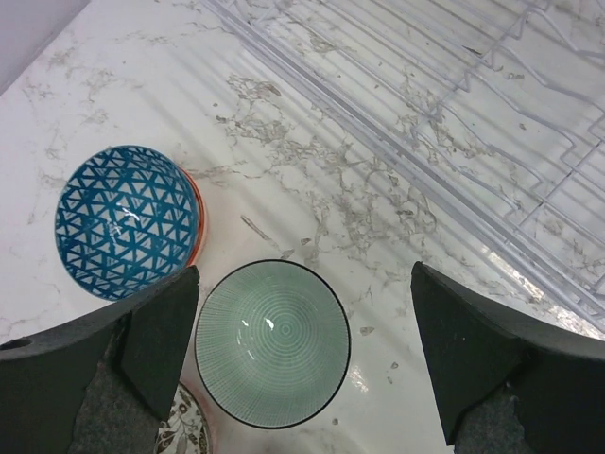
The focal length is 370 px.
Q: quick one: in the image, would the blue lattice bowl @ (126,220) go down or up to get to the patterned bowl @ (184,430)?
(A) up (B) down
A: B
Q: which way does the blue lattice bowl @ (126,220) need to move to get to the dish rack @ (454,113)? left or right?
(A) right (B) left
A: A
Q: For the patterned bowl @ (184,430) to end up at the dish rack @ (454,113), does it shift right or left?
(A) right (B) left
A: A
Q: Which is it in the photo: is the blue lattice bowl @ (126,220) to the left or to the right of the green bowl @ (272,343)?
(A) left (B) right
A: A
